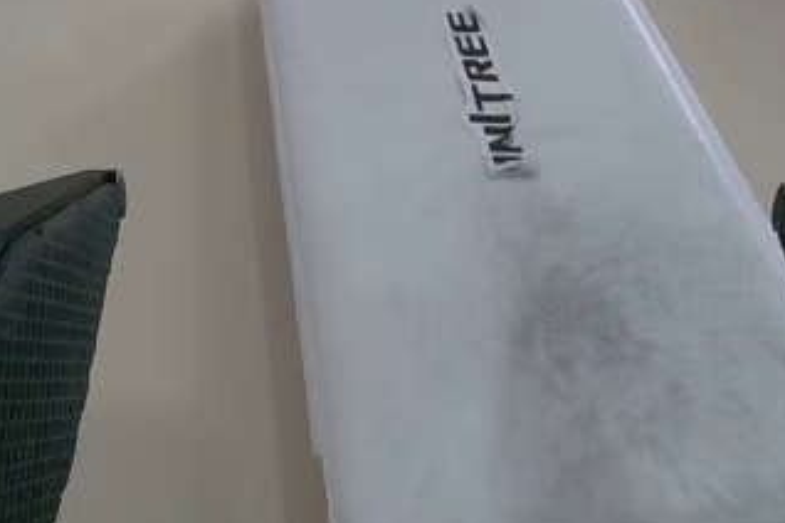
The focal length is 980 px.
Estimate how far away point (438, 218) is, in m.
0.152
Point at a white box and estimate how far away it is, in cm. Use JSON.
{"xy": [571, 428], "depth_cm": 12.6}
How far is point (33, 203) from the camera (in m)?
0.086
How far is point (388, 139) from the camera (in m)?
0.165
